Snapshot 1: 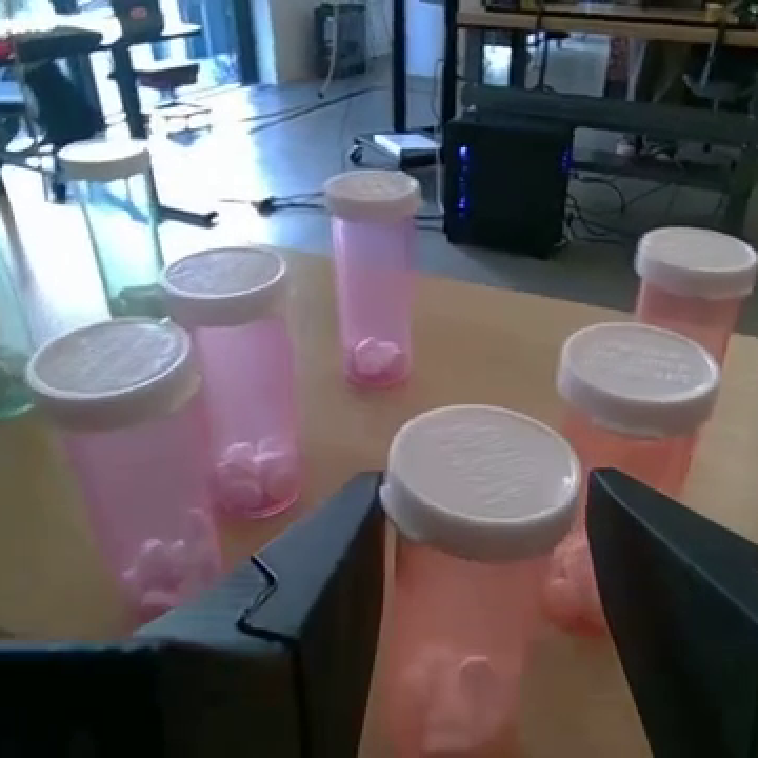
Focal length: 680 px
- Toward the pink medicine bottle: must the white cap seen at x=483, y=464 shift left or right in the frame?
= left
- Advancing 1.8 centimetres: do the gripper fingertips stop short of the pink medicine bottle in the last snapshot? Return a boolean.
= False
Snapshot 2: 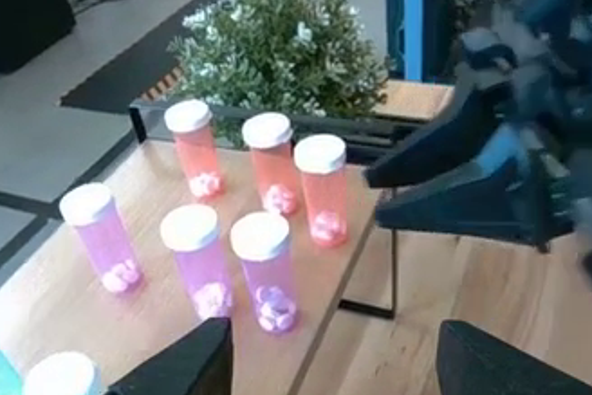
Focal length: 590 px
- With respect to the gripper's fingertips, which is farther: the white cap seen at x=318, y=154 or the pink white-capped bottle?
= pink white-capped bottle
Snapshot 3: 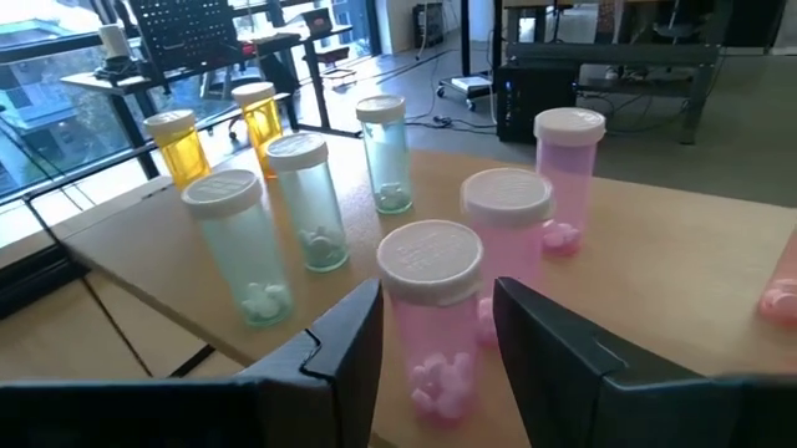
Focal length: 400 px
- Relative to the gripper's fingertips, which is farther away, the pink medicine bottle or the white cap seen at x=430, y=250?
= pink medicine bottle
